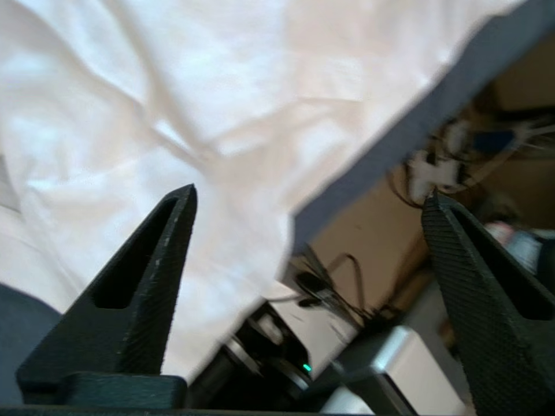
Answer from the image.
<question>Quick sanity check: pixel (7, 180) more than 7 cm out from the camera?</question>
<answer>yes</answer>
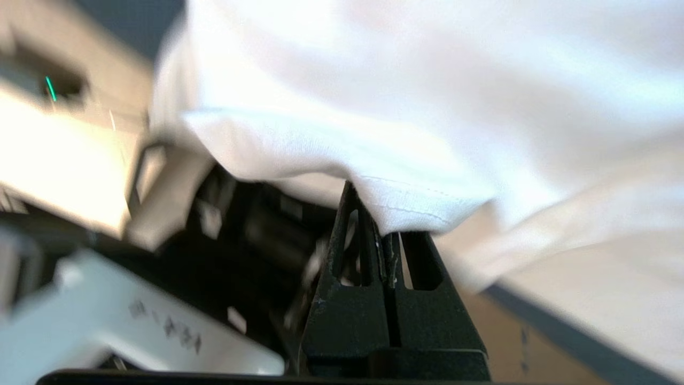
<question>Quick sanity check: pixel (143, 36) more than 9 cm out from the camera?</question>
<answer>yes</answer>
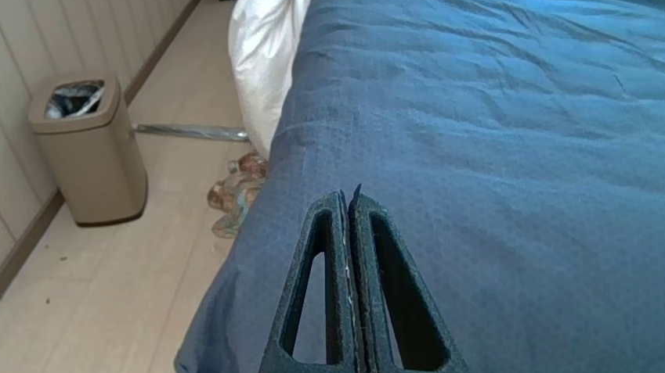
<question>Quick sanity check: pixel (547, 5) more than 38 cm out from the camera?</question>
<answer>yes</answer>
